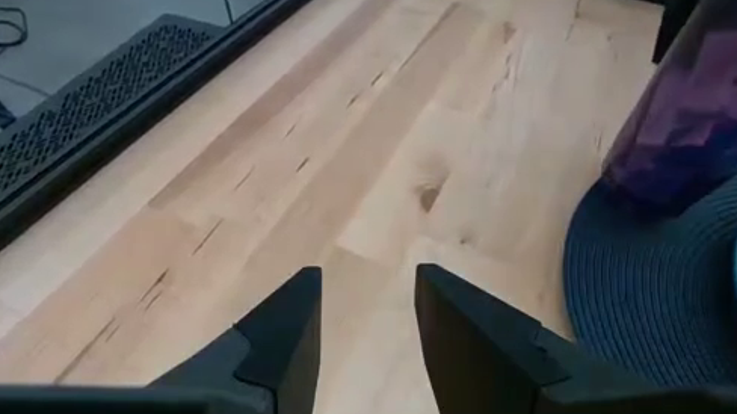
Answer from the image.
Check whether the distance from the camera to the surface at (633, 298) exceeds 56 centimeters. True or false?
False
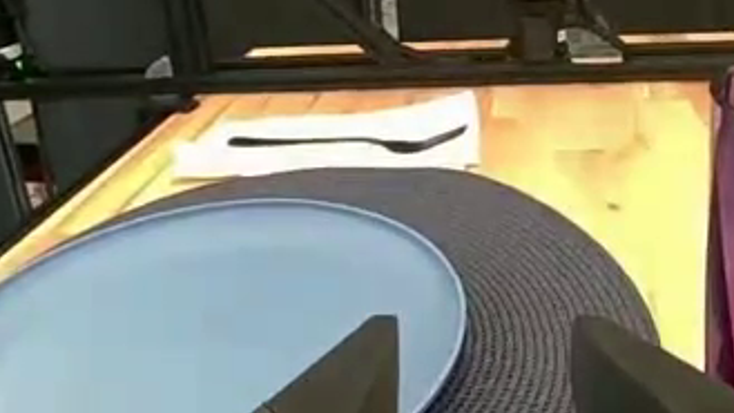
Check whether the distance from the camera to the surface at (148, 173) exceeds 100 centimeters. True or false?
False
